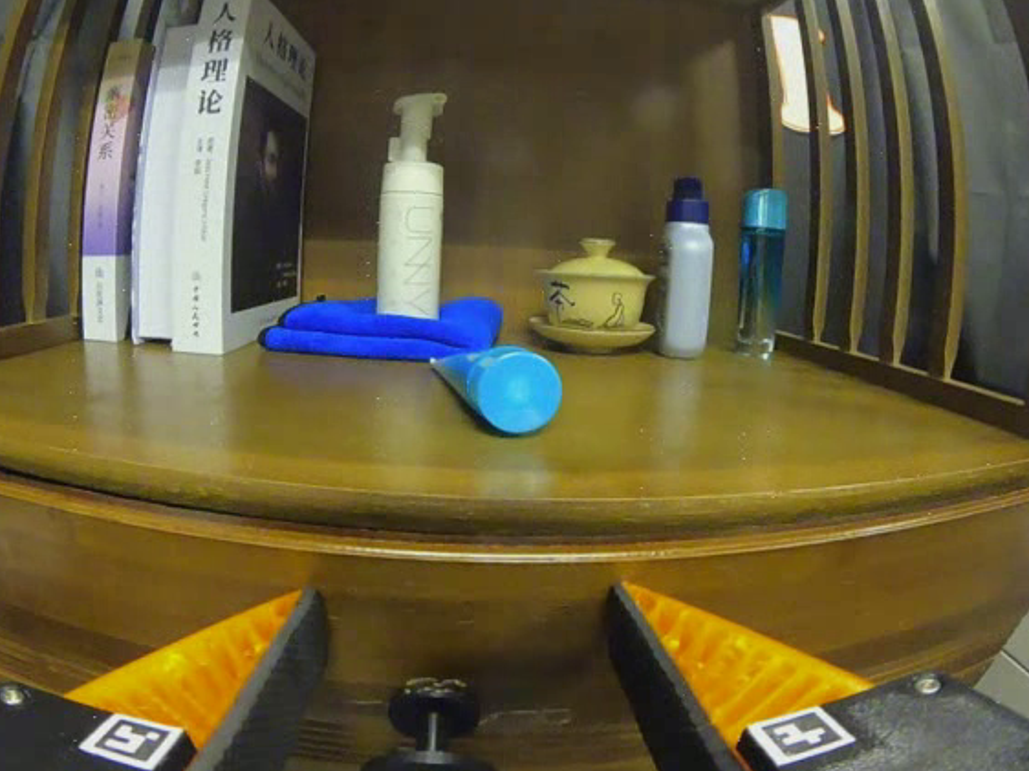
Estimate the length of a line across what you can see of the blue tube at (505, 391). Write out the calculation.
Actual size ≈ 3.8 cm
Edge pixels: (459, 400), (560, 382)
Size in pixels = √((560 - 459)² + (400 - 382)²) = 103 px
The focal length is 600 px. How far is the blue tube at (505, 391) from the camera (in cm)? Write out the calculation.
Depth = focal length · actual size / size in pixels = 600 · 3.8 / 103 = 22.1 cm
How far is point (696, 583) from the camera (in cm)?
14.2
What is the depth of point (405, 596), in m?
0.141
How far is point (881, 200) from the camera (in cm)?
31.7
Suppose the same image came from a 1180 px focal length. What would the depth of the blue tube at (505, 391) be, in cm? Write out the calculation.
Depth = focal length · actual size / size in pixels = 1180 · 3.8 / 103 = 43.5 cm
